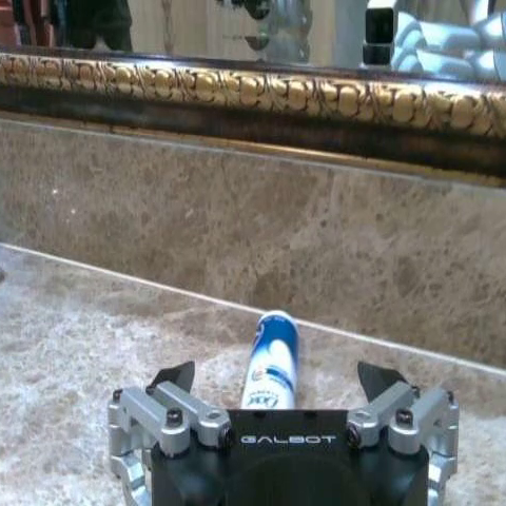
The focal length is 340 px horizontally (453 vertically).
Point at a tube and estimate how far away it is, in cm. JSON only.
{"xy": [271, 359], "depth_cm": 25.6}
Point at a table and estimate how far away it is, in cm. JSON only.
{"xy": [77, 338], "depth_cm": 32.5}
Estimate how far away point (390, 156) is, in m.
0.277
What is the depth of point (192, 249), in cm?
36.0
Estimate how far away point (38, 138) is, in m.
0.373
